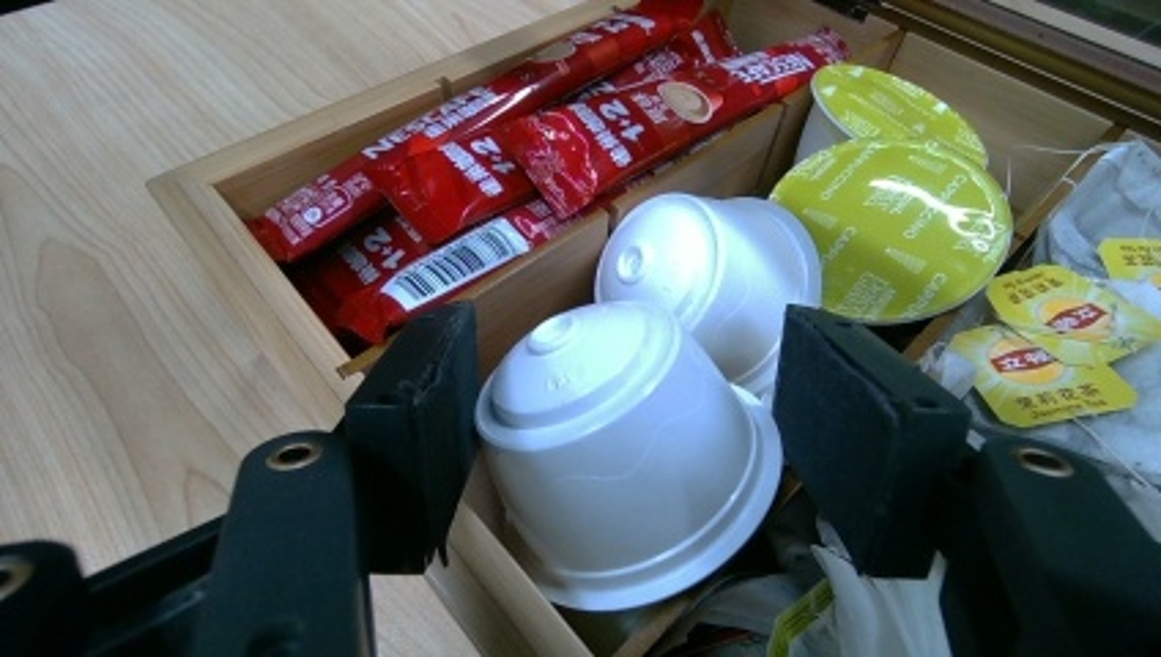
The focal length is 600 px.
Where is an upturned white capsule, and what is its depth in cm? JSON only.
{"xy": [622, 453], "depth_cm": 7.7}
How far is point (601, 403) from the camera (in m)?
0.08
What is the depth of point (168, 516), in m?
0.17
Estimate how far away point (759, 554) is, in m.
0.12
